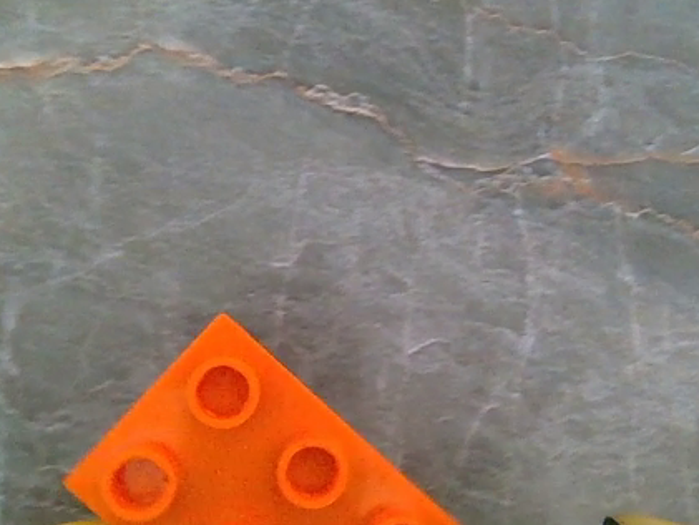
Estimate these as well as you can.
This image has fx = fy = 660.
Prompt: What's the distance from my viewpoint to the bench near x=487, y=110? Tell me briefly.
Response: 11.9 cm, roughly.

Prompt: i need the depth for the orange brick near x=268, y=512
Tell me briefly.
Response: 8.6 cm from the camera.

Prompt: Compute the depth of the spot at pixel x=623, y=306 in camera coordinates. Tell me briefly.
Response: 11.8 cm or so.

